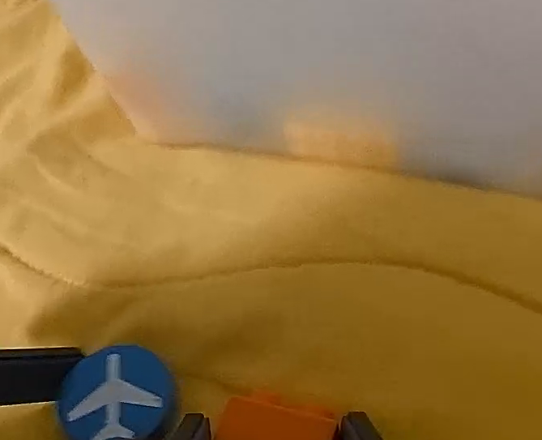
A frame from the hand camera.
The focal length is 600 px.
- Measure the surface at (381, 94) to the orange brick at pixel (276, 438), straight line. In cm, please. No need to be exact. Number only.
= 11
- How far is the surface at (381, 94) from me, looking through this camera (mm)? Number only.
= 196
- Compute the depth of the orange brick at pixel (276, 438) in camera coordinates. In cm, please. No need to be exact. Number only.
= 15
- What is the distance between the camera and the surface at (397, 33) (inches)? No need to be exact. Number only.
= 7
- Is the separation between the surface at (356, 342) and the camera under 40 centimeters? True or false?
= true
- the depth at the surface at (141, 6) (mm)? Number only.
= 197
